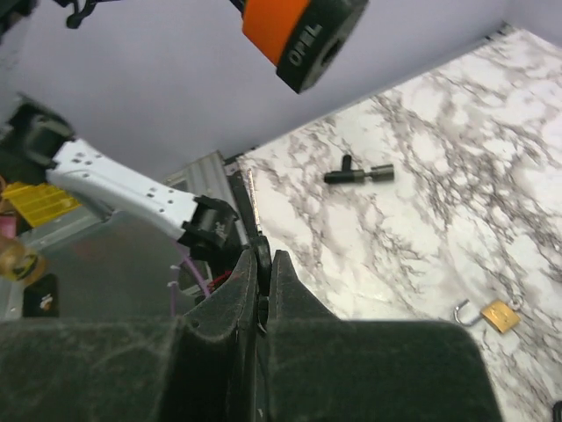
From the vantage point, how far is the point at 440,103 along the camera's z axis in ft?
2.313

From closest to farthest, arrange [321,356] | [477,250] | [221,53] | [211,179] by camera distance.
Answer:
[321,356], [477,250], [221,53], [211,179]

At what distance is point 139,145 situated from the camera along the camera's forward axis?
739 millimetres

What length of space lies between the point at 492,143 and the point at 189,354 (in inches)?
27.85

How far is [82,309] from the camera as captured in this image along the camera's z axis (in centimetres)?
67.1

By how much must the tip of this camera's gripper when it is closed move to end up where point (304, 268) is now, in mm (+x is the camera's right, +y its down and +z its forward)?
(42, 75, 437)

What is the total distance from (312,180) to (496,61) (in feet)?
1.557

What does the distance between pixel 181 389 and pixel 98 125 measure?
75.5 centimetres

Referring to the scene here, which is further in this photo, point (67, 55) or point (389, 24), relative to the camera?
point (389, 24)

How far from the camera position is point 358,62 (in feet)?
2.497

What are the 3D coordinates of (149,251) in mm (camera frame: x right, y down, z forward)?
(-274, 78, 706)

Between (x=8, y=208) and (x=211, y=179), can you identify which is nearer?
(x=211, y=179)

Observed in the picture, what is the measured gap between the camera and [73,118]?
0.651 m

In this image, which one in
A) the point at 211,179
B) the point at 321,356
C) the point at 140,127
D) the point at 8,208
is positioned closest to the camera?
the point at 321,356

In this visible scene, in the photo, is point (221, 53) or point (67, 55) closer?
point (67, 55)

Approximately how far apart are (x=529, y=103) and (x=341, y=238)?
17.52 inches

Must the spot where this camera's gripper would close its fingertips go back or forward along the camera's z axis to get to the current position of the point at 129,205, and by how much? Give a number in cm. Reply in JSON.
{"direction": "forward", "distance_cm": 34.6}

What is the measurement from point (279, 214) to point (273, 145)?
192 mm

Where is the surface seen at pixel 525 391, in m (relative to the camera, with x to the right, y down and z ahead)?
(0.292, 0.215, 0.410)

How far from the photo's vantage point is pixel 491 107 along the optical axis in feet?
2.168

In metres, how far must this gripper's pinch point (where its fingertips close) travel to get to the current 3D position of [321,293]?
0.424

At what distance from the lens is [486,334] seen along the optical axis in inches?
17.90

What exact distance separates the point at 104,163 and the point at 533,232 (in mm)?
632

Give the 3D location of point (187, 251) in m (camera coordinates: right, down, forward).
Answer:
(-0.188, 0.074, 0.674)

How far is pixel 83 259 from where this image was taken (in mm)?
747

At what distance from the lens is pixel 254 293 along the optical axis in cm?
9.9

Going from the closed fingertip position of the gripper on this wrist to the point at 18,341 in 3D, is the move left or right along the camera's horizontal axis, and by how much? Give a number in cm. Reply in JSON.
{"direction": "left", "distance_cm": 2.0}
